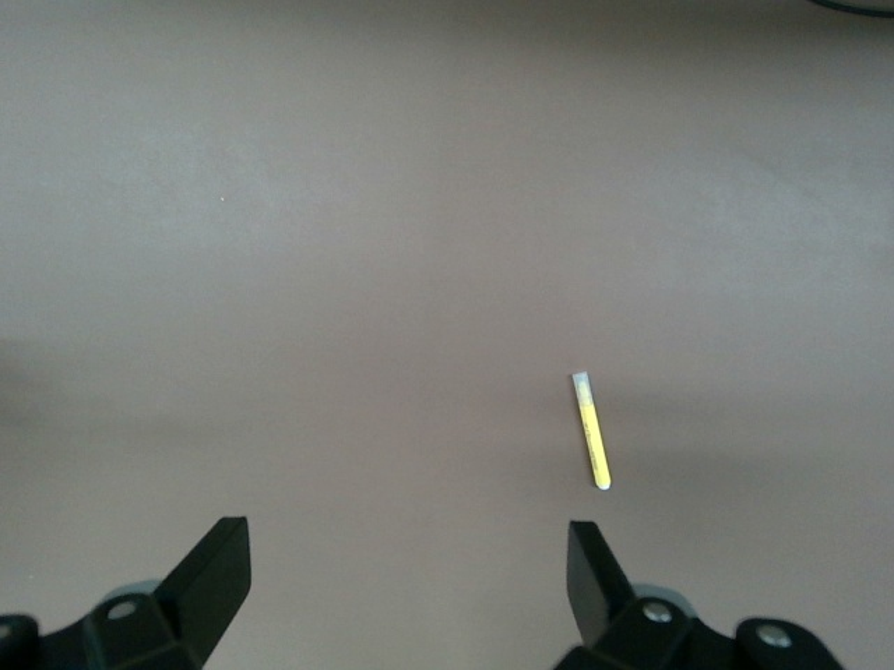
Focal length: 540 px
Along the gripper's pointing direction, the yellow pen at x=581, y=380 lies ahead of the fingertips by 40.7 cm.
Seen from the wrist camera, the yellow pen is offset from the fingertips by 15.4 cm right.
